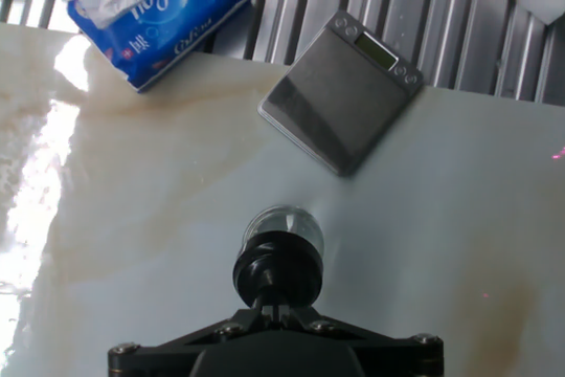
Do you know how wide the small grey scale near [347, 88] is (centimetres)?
10.4 cm.
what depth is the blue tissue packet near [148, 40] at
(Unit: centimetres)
41.2 cm.
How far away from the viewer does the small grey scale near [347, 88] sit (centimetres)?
43.9 cm.
